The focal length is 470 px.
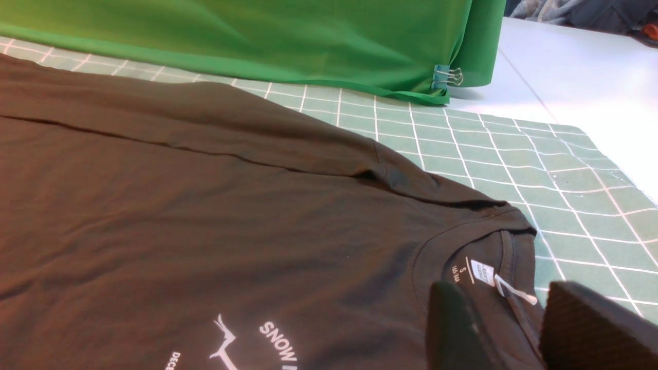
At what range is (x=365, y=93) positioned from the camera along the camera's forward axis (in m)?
0.646

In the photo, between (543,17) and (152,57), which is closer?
(152,57)

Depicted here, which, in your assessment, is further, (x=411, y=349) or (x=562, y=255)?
(x=562, y=255)

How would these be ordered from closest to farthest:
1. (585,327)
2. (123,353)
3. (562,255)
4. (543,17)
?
(585,327) < (123,353) < (562,255) < (543,17)

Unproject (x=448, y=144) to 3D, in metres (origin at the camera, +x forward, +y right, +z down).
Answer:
(0.558, 0.132, -0.059)

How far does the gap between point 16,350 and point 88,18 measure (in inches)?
19.89

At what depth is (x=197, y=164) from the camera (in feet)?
1.458

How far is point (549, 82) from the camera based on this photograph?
0.810 metres

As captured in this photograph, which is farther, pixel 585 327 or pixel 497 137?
pixel 497 137

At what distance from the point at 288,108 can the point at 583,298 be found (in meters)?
0.464

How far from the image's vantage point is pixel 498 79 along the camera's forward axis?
2.581 ft

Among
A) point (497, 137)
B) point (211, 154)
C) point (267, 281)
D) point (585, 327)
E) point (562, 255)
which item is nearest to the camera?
point (585, 327)

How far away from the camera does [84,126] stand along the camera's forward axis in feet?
1.532

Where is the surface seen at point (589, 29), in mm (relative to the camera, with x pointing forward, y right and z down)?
(1244, 666, -438)

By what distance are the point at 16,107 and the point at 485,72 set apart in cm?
58.1

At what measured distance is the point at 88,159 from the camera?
42.4 cm

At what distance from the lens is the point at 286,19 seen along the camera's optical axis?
616mm

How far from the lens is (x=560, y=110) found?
2.308 feet

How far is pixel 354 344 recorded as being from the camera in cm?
29.7

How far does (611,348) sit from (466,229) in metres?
0.337

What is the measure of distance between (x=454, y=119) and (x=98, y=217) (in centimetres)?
44.2

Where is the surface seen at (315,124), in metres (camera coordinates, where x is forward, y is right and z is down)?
(0.513, -0.025, -0.077)

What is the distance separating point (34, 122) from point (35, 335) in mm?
276
